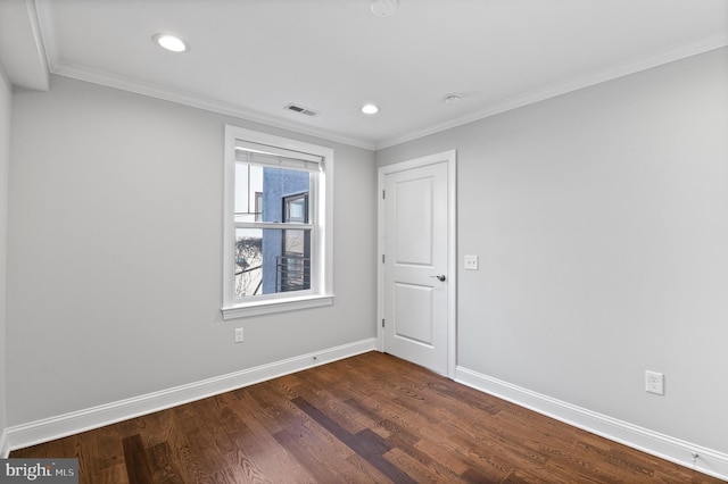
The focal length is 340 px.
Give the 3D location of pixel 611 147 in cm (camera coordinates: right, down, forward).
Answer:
(161, -62, 221)

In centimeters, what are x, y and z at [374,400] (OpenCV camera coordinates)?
(9, 125, 268)

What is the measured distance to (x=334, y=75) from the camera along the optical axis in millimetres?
2309

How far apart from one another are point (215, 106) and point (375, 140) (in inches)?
67.2

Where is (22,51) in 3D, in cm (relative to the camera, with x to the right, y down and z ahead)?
(-171, -96, 170)

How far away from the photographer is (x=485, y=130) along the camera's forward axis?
2.90 meters

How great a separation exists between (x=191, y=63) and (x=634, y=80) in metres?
2.78

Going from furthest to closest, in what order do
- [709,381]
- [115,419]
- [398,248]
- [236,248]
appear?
[398,248], [236,248], [115,419], [709,381]

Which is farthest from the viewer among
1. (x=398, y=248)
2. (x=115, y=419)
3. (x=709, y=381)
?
(x=398, y=248)

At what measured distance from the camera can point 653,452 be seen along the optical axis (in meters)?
2.01

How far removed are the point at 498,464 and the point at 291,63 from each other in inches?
106

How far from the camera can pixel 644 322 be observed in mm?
2084

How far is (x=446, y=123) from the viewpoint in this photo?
317 centimetres

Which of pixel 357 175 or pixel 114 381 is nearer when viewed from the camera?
pixel 114 381

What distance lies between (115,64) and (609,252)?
3.39m

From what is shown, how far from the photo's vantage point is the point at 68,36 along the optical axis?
1.86 meters

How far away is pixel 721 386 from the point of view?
6.02ft

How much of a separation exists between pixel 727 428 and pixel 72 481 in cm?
343

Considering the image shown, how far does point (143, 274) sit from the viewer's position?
2.45 metres

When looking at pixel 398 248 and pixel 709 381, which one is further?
pixel 398 248

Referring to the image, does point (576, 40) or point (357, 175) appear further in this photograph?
point (357, 175)

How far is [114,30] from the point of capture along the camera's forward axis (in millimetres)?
1811

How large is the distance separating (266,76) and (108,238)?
155 cm
